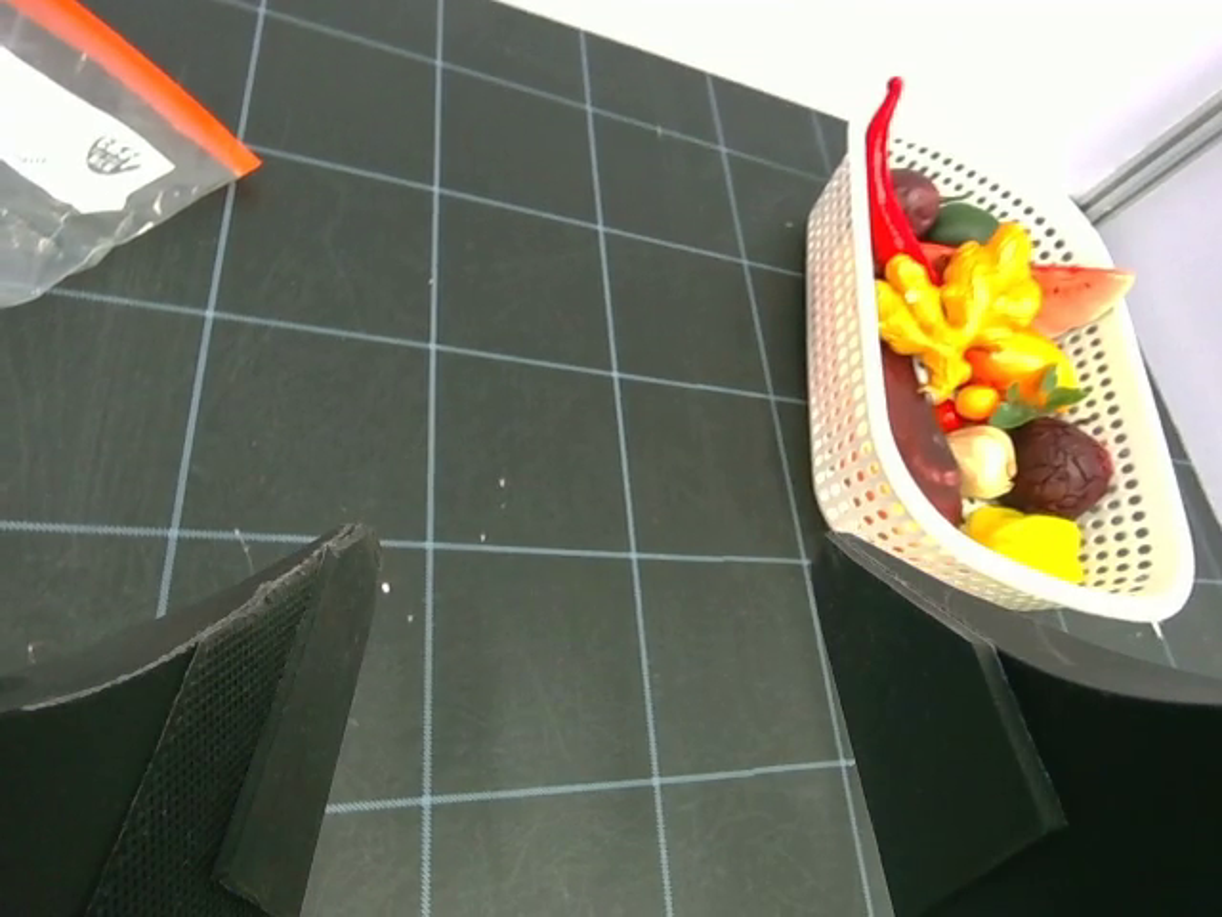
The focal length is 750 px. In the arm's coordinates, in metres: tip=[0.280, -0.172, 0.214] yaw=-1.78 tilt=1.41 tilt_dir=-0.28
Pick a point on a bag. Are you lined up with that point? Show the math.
Bag: at (107, 148)
Going straight down, the gripper lands at: (405, 724)
Offset right in the image ≈ -0.172 m
Offset up in the image ≈ 0.240 m
Image right, in the arm's axes = (cos(yaw), sin(yaw)) = (cos(-1.78), sin(-1.78)) = (-0.208, -0.978)
Image up, in the arm's axes = (-sin(yaw), cos(yaw)) = (0.978, -0.208)
Move = offset right × image right + offset up × image up = -0.172 × (-0.208, -0.978) + 0.240 × (0.978, -0.208) = (0.270, 0.118) m
Goal = tip + move = (0.280, -0.172) + (0.270, 0.118) = (0.550, -0.054) m
Length of the move = √(0.270² + 0.118²) = 0.295 m
Lined up (within 0.02 m)? 0.295 ≥ 0.02, so no
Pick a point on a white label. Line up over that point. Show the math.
White label: at (62, 144)
Going straight down, the gripper lands at: (405, 724)
Offset right in the image ≈ -0.188 m
Offset up in the image ≈ 0.233 m
Image right, in the arm's axes = (cos(yaw), sin(yaw)) = (cos(-1.78), sin(-1.78)) = (-0.208, -0.978)
Image up, in the arm's axes = (-sin(yaw), cos(yaw)) = (0.978, -0.208)
Move = offset right × image right + offset up × image up = -0.188 × (-0.208, -0.978) + 0.233 × (0.978, -0.208) = (0.267, 0.135) m
Goal = tip + move = (0.280, -0.172) + (0.267, 0.135) = (0.547, -0.037) m
Length of the move = √(0.267² + 0.135²) = 0.299 m
Lined up to begin with (within 0.02 m)? 0.299 ≥ 0.02, so no
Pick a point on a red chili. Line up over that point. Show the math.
Red chili: at (892, 237)
Going straight down, the gripper lands at: (405, 724)
Offset right in the image ≈ 0.270 m
Offset up in the image ≈ 0.321 m
Image right, in the arm's axes = (cos(yaw), sin(yaw)) = (cos(-1.78), sin(-1.78)) = (-0.208, -0.978)
Image up, in the arm's axes = (-sin(yaw), cos(yaw)) = (0.978, -0.208)
Move = offset right × image right + offset up × image up = 0.270 × (-0.208, -0.978) + 0.321 × (0.978, -0.208) = (0.258, -0.331) m
Goal = tip + move = (0.280, -0.172) + (0.258, -0.331) = (0.538, -0.503) m
Length of the move = √(0.258² + (-0.331)²) = 0.420 m
Lined up to begin with (within 0.02 m)? 0.420 ≥ 0.02, so no
